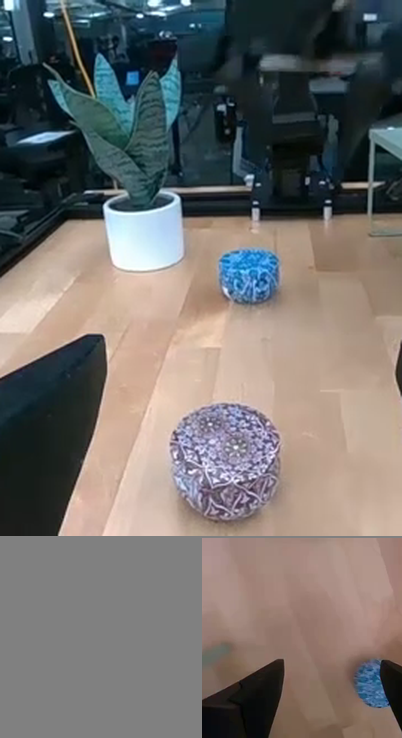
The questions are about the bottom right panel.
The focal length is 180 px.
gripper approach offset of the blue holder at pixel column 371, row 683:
10.1 cm
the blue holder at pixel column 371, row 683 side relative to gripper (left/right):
right
